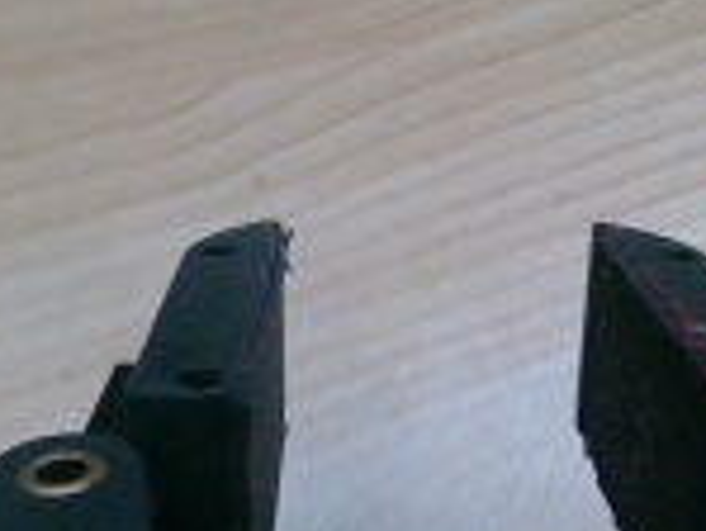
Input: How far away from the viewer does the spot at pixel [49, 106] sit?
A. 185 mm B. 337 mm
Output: A
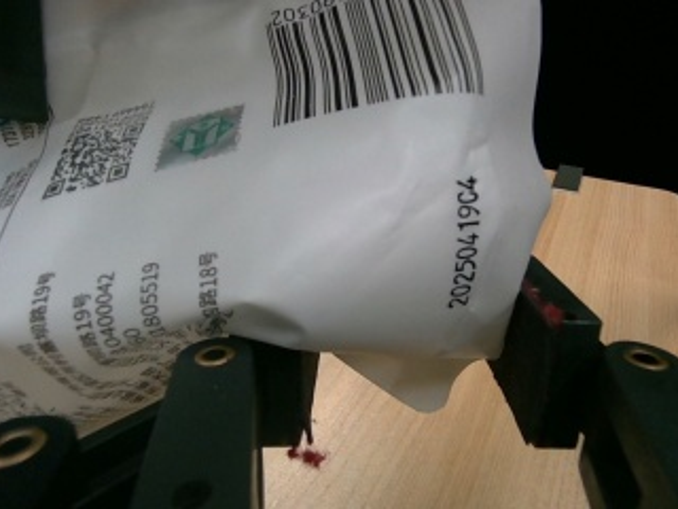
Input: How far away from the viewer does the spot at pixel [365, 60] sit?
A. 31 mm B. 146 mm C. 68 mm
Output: C
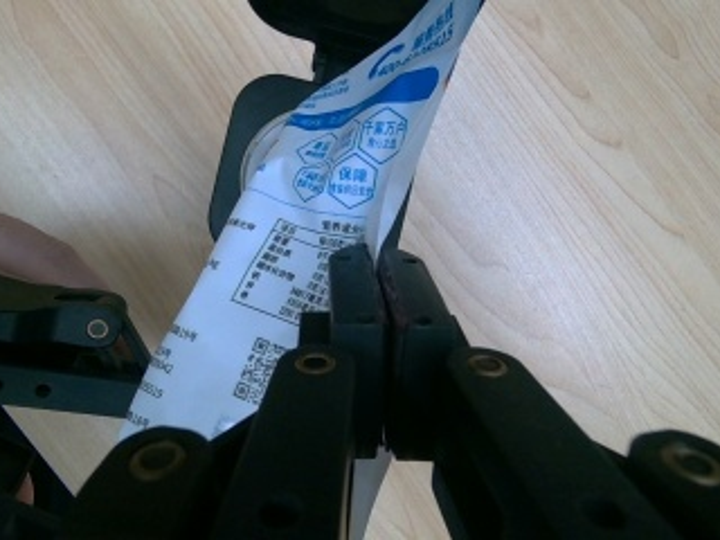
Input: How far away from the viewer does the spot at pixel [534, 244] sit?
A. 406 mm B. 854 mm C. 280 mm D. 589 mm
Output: C
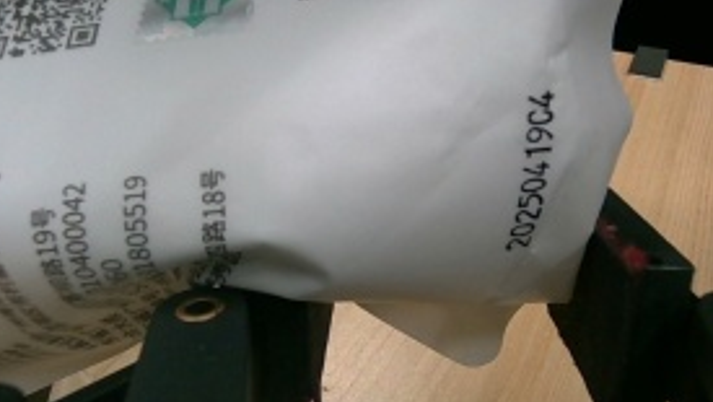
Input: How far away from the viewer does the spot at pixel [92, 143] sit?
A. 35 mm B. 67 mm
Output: B
